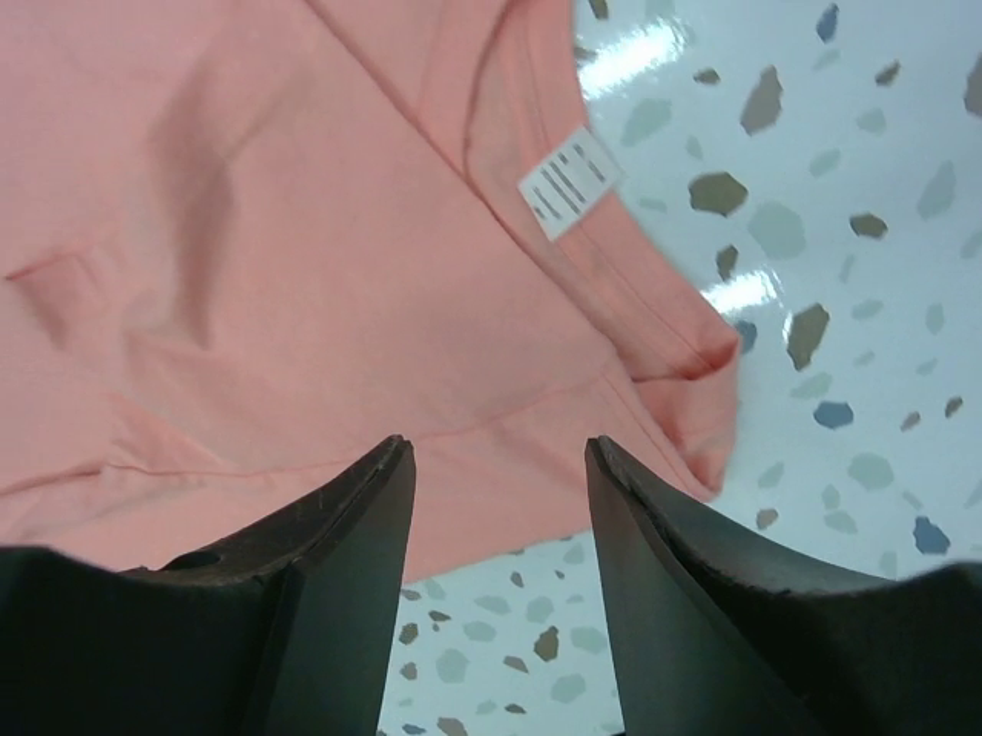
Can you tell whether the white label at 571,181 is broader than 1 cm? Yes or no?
yes
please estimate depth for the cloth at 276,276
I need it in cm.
24.8 cm
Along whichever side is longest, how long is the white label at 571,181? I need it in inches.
1.4 in
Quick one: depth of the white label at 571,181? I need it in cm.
22.7 cm
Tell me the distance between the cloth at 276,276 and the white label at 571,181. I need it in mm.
125 mm
